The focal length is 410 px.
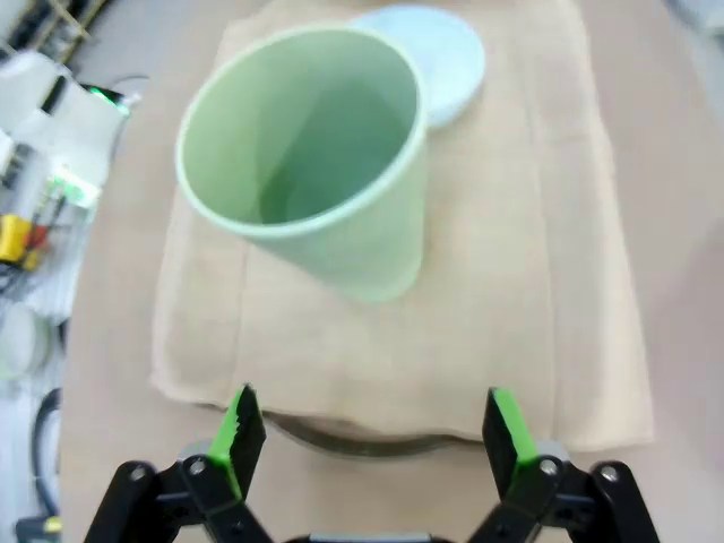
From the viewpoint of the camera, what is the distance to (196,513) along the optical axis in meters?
0.085

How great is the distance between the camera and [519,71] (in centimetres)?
28.1

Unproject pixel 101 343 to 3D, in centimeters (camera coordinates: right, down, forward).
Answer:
(-23.7, 5.5, 30.8)

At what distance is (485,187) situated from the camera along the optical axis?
26.1 cm

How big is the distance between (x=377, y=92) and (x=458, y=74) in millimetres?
138

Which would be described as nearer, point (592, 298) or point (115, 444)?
point (592, 298)

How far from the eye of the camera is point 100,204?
348 mm

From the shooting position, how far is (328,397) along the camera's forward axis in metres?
0.251

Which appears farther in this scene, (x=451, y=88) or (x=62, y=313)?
(x=62, y=313)

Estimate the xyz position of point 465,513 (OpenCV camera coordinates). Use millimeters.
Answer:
(61, 145, 225)

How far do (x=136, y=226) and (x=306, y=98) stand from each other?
9.82 inches

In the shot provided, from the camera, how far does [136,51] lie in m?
1.786

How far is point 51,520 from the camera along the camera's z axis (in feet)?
1.306

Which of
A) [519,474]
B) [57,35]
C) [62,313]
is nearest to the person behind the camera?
[519,474]

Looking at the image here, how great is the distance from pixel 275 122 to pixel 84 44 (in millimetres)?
3080

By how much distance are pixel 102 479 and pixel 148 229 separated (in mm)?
229

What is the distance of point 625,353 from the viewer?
228 mm
